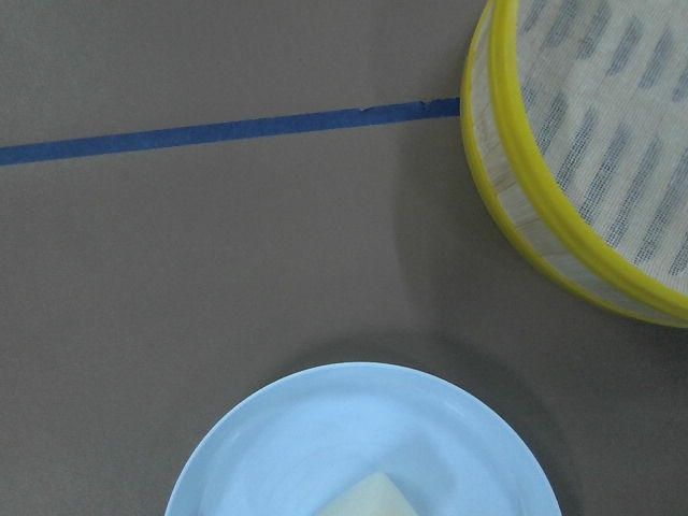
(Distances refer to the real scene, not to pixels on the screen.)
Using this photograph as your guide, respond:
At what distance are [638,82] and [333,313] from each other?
0.586 feet

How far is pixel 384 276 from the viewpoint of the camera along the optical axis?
9.95 inches

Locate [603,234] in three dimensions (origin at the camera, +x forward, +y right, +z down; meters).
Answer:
(0.221, 0.115, -0.011)

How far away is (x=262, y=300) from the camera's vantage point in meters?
0.26

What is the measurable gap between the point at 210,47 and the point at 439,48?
4.71 inches

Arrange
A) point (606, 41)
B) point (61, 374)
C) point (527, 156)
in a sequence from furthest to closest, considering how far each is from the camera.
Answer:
point (61, 374) → point (606, 41) → point (527, 156)

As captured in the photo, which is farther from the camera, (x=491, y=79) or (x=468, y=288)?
(x=468, y=288)

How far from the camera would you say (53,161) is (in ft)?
0.86

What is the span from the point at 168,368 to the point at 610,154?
0.774ft

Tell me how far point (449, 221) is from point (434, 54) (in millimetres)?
87

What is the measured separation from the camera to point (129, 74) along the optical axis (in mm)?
263

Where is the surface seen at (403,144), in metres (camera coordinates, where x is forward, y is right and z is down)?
(0.256, 0.031, -0.059)

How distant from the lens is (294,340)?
0.830ft

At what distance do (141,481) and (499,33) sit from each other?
0.26 metres

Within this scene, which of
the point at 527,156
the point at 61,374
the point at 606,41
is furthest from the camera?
the point at 61,374

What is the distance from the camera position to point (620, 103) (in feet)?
0.74

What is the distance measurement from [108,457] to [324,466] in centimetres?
11.1

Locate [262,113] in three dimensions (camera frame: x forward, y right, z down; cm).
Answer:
(25.9, -4.2, -7.6)

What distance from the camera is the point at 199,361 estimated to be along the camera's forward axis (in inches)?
10.02

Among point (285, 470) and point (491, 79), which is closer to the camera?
point (491, 79)

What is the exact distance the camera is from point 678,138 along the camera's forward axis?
225mm

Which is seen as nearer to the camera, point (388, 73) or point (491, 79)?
point (491, 79)

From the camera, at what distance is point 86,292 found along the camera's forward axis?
0.26 m
